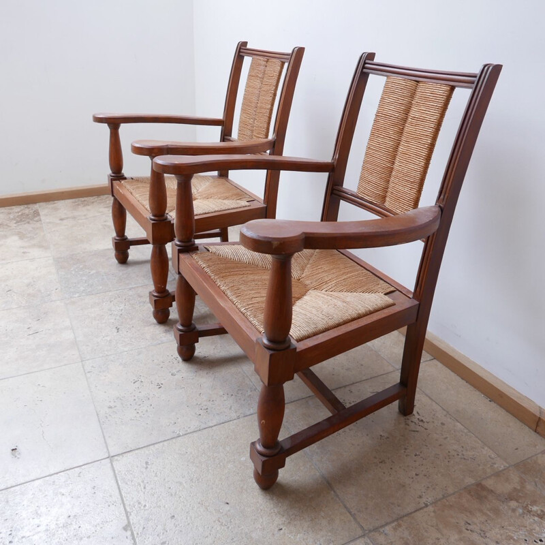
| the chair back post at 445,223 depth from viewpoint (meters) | 1.75 |
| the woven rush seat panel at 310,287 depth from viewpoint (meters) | 1.85 |
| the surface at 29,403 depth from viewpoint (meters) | 1.97 |
